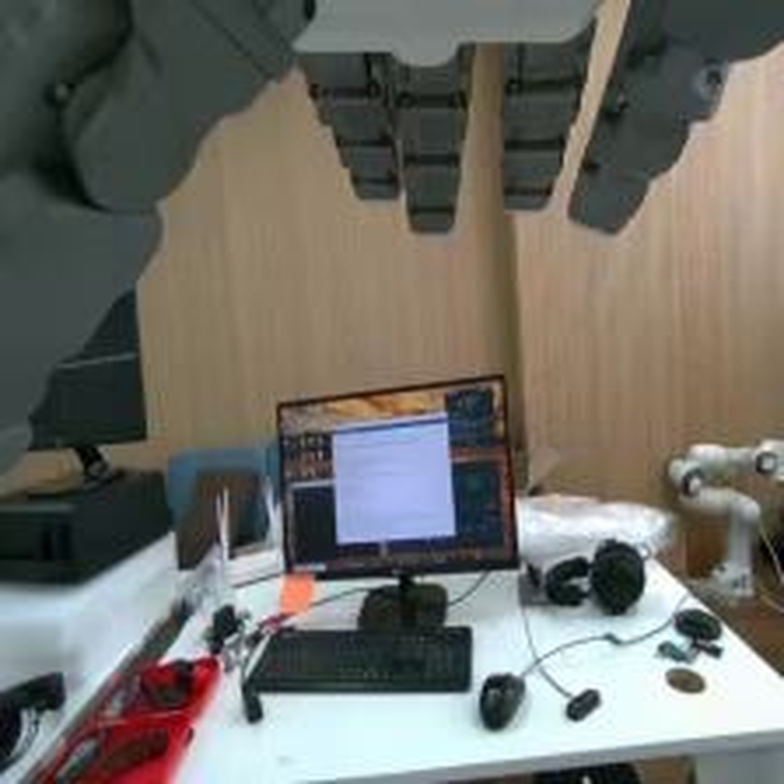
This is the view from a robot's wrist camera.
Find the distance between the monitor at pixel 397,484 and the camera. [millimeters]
Close to 1078mm.

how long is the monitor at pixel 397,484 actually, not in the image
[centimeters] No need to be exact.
Approximately 51cm.

